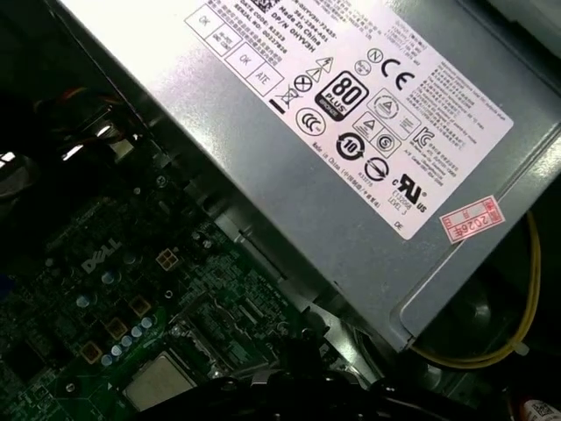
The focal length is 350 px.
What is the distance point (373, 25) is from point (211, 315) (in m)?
0.18

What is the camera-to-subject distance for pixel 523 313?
0.15 m

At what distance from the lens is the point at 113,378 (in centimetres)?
20.1

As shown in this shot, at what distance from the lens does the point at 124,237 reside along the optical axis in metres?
0.21

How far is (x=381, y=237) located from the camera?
80 mm

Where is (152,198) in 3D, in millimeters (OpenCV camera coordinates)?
(-82, -10, 220)

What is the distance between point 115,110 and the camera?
18.9 cm

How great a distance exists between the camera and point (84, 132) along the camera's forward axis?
0.608 feet

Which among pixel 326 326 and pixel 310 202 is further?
pixel 326 326

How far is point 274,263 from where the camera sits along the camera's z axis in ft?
0.73

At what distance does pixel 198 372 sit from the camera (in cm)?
20.2

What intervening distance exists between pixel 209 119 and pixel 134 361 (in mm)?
175

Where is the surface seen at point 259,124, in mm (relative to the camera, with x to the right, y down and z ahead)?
(-5, -22, 83)

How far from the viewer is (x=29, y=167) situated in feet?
0.49

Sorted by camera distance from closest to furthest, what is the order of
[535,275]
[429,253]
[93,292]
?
1. [429,253]
2. [535,275]
3. [93,292]

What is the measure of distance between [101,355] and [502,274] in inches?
10.13

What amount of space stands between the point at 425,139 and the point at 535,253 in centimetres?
10.3

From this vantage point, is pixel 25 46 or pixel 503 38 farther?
pixel 25 46

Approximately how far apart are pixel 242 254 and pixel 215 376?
73mm

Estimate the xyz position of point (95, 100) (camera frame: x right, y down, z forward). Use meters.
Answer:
(-0.096, -0.059, 0.177)

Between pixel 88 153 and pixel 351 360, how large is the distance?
0.20 metres

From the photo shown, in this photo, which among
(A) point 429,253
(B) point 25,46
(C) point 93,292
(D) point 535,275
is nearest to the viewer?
(A) point 429,253

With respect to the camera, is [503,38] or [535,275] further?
[535,275]
